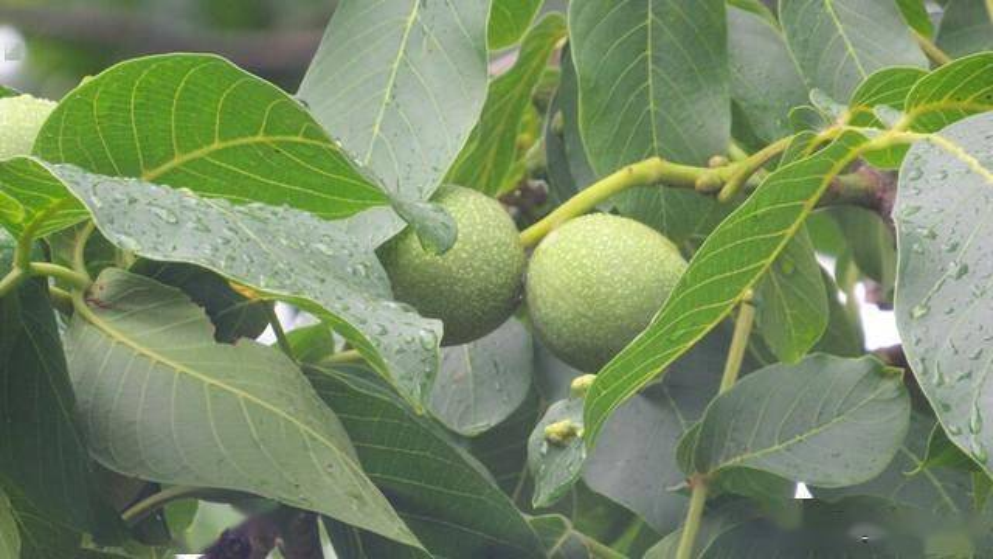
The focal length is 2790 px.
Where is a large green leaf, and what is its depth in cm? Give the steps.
Position in the image: (270, 264)
Edges: (47, 165), (438, 342)
Size in the image = √((438 − 47)² + (342 − 165)²) = 429 px
Actual size ≈ 10.4 cm
Distance from the camera = focal length × actual size ÷ size in the image = 2790 × 10.4 ÷ 429 = 67.6 cm
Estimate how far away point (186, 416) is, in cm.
73.1
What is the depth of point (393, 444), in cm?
80.1
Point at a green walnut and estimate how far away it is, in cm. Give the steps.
Position in the image: (461, 269)
Edges: (442, 342), (491, 199)
Size in the image = √((491 − 442)² + (342 − 199)²) = 151 px
Actual size ≈ 4.5 cm
Distance from the camera = focal length × actual size ÷ size in the image = 2790 × 4.5 ÷ 151 = 83.1 cm
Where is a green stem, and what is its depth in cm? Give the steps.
Position in the image: (615, 187)
Edges: (522, 233), (719, 170)
Size in the image = √((719 − 522)² + (233 − 170)²) = 207 px
Actual size ≈ 6.5 cm
Distance from the camera = focal length × actual size ÷ size in the image = 2790 × 6.5 ÷ 207 = 87.6 cm
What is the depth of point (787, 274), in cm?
92.2
